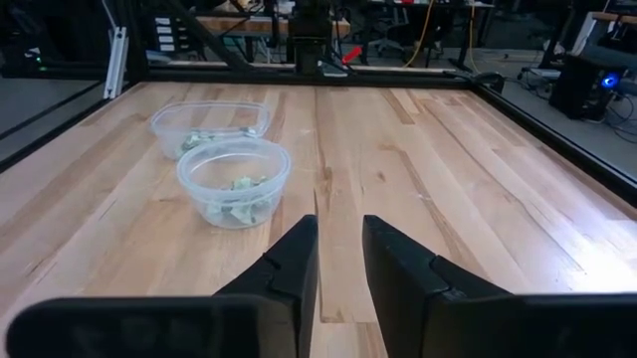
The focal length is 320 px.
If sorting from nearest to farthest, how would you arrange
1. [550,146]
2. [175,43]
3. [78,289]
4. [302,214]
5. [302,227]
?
[302,227] → [78,289] → [302,214] → [550,146] → [175,43]

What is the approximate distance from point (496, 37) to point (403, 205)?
13.599 ft

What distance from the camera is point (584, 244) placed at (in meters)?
0.304

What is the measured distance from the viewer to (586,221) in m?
0.333

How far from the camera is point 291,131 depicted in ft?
1.621

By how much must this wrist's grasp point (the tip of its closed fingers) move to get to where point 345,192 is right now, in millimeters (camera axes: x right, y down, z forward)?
(23, -2, 253)

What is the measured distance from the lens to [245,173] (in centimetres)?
37.7

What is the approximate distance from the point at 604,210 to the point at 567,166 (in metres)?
0.101

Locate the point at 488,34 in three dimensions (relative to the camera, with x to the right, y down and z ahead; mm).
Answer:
(1953, -1632, 3622)

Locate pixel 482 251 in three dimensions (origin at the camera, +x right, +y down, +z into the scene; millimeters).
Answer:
(151, 66, 291)

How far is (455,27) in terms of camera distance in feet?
11.446

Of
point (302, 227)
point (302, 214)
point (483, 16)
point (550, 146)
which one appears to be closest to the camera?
point (302, 227)

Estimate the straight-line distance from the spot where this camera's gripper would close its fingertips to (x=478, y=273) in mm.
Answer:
212

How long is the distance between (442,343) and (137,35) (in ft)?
2.474

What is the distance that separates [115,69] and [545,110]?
3293 millimetres

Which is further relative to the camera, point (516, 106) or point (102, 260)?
point (516, 106)

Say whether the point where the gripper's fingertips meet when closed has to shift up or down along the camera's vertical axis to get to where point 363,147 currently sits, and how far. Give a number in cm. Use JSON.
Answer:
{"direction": "up", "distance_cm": 6.2}

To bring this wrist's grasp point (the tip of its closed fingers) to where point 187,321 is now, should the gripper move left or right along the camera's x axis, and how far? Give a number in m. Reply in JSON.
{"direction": "left", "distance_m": 0.024}

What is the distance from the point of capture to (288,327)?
48 mm

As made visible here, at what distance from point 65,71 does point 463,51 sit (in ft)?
12.193

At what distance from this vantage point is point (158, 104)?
1.871 feet

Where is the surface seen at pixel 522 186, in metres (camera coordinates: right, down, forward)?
(0.249, 0.010, 0.387)

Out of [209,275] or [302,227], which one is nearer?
[302,227]

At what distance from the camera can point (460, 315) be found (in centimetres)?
5.2

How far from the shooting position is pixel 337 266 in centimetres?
27.1

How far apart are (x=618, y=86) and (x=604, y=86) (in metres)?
0.116

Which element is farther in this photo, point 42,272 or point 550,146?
point 550,146
